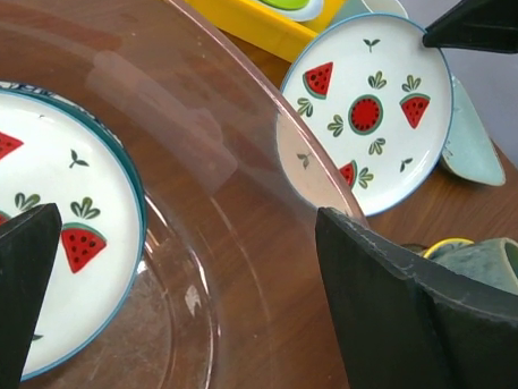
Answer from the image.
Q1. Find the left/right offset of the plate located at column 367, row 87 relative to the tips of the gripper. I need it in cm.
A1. 16.8 cm right

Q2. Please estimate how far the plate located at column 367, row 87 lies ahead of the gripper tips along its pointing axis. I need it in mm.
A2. around 254 mm

